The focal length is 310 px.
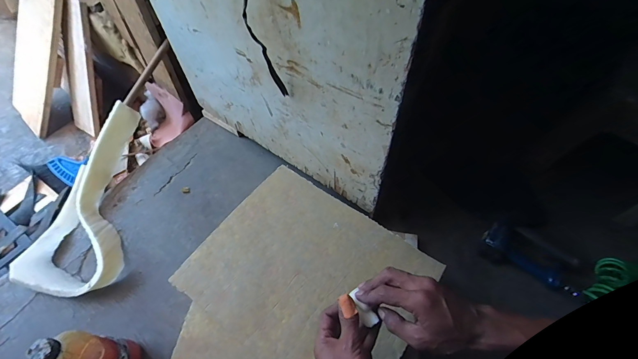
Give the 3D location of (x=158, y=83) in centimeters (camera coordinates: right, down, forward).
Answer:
(-49.3, -29.4, 95.4)

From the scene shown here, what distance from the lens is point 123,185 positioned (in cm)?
80.5

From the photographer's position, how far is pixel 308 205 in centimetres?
64.3

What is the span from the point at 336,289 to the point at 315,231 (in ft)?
0.38

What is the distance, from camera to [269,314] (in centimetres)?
52.2

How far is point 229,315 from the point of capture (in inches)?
20.23

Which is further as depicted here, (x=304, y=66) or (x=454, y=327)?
(x=304, y=66)

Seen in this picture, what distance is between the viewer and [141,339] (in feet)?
2.01

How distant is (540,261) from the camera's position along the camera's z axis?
2.231ft

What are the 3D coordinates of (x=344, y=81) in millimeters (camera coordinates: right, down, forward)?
(38, -147, 470)

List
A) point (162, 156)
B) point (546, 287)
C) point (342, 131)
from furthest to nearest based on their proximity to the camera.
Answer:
point (162, 156) → point (546, 287) → point (342, 131)

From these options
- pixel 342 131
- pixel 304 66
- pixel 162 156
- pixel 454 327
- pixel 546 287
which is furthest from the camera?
pixel 162 156

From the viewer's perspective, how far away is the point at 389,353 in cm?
49.4

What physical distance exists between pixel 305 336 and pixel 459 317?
9.84 inches

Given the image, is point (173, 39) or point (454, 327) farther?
point (173, 39)

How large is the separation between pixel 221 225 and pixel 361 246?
27.4 centimetres

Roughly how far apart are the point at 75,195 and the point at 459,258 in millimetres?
900

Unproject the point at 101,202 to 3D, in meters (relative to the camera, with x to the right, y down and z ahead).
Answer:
(-0.539, 0.056, 0.771)

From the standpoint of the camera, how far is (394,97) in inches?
16.94

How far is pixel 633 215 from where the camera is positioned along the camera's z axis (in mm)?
693

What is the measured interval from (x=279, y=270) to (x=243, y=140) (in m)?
0.43

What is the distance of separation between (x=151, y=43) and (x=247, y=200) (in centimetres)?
51.7

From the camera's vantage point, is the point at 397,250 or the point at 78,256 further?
the point at 78,256
